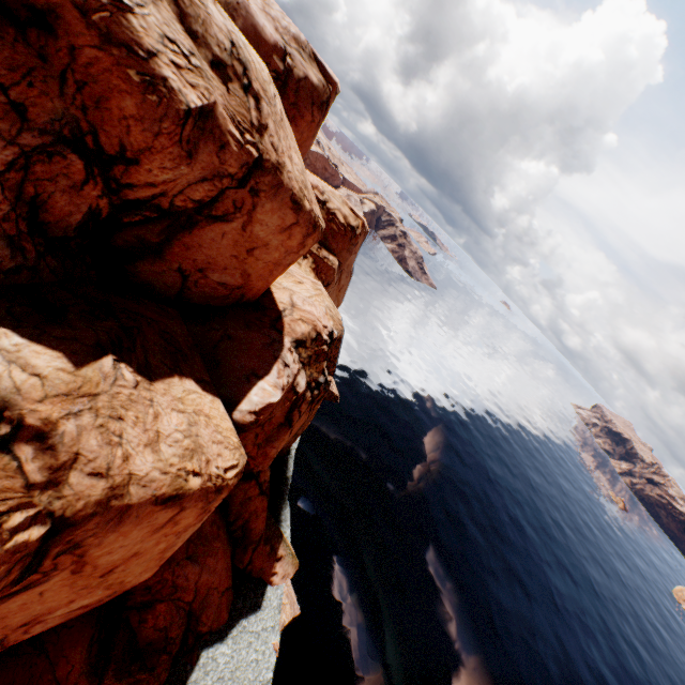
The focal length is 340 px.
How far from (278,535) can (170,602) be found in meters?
11.2

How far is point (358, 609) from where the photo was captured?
30609 millimetres

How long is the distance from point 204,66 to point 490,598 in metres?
57.8

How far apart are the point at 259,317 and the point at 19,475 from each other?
16090 mm

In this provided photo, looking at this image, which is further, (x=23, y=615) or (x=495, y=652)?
(x=495, y=652)

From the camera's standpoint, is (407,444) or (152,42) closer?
(152,42)

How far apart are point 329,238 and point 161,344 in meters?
28.9

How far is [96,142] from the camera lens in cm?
1145

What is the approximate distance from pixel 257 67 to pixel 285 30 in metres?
7.95

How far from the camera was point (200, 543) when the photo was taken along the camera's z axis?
20.0 m

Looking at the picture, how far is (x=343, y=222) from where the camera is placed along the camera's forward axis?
135 feet

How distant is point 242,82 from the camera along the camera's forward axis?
1511 cm

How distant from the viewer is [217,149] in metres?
14.0

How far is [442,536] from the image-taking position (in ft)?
148

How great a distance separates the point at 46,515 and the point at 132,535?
12.8 ft

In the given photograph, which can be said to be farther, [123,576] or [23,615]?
[123,576]

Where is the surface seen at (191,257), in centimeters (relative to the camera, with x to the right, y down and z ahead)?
(-810, -455, 1833)

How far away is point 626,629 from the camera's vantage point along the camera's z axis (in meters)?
62.3

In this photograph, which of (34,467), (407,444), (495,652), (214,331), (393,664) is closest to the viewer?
(34,467)

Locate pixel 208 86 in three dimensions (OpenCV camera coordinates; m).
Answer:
(-5.18, -9.89, 13.21)

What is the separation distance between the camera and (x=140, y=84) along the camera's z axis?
11.0 metres

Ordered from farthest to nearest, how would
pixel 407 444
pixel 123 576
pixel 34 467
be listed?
pixel 407 444 → pixel 123 576 → pixel 34 467

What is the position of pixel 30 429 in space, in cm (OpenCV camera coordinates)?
(-841, 235, 923)
